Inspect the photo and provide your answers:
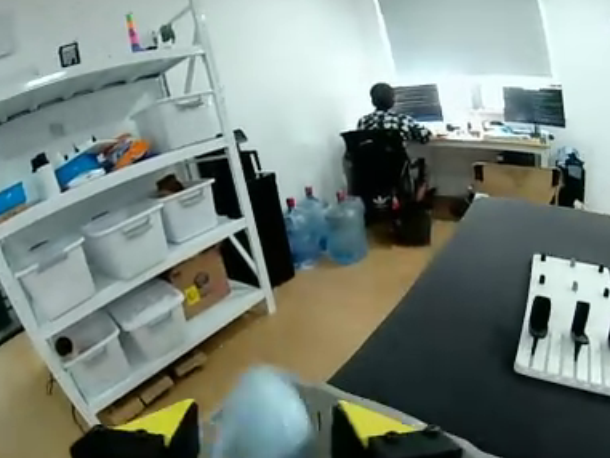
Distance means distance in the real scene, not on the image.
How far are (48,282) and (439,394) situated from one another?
1.236 m

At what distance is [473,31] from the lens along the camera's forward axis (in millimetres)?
2343

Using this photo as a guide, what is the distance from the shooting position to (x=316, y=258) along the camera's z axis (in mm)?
2406

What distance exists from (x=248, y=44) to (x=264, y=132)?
67.0 cm

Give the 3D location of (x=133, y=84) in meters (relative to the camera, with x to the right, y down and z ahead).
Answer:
(-0.903, -0.837, 1.571)

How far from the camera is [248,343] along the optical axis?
5.383ft

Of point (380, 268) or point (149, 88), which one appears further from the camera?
point (380, 268)

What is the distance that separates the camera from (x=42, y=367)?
158.4cm

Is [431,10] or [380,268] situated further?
[431,10]

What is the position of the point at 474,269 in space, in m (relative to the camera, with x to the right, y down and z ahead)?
(0.290, 0.060, 0.520)

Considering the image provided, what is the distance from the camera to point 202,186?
1.490 m

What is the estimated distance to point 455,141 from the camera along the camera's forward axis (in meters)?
2.297

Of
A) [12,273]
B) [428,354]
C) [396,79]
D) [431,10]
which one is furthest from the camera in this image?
[396,79]

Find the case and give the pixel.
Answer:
[263,441]

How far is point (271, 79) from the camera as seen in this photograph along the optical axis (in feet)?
7.474

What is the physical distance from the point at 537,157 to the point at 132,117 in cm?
258.3

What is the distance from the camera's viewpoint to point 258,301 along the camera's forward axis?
179.6 cm

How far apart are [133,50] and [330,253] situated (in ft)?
5.774
